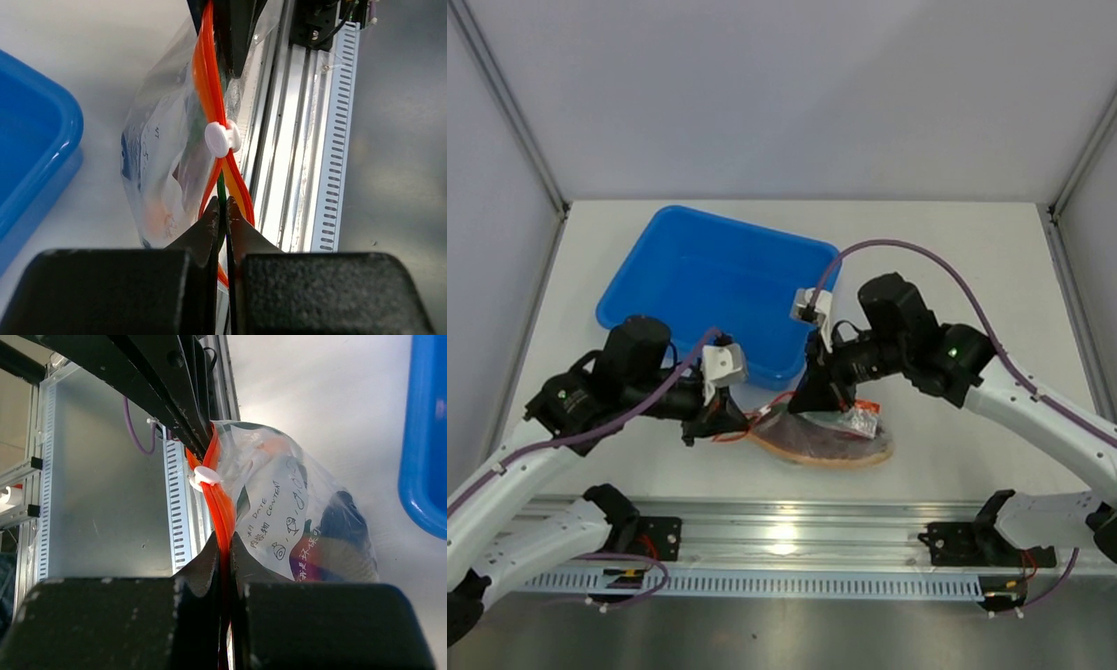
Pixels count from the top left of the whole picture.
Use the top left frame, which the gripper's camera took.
**What's the length of the vector from the zipper located at 210,83 to the white slider located at 222,138?**
2.3 centimeters

**Need the closer of the surface at 34,157 and the white slider located at 222,138 to the camera.**
The white slider located at 222,138

**In this picture, how far from the camera is the zipper located at 210,83?**
11.0 centimeters

